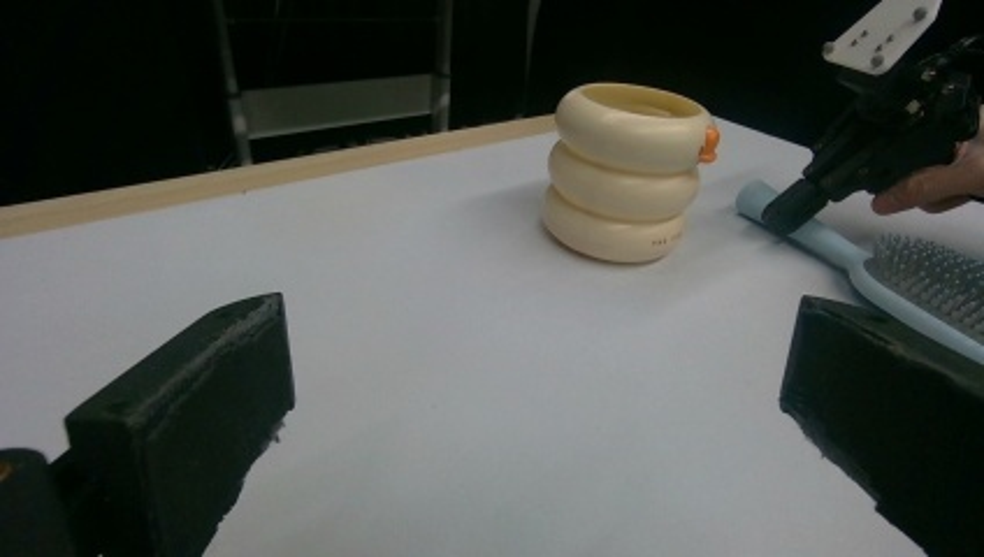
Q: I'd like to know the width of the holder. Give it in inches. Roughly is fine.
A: 4 in
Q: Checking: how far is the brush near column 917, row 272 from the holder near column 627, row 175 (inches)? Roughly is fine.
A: 8 in
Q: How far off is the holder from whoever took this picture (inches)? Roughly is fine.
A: 12 in
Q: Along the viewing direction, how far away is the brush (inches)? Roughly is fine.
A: 13 in
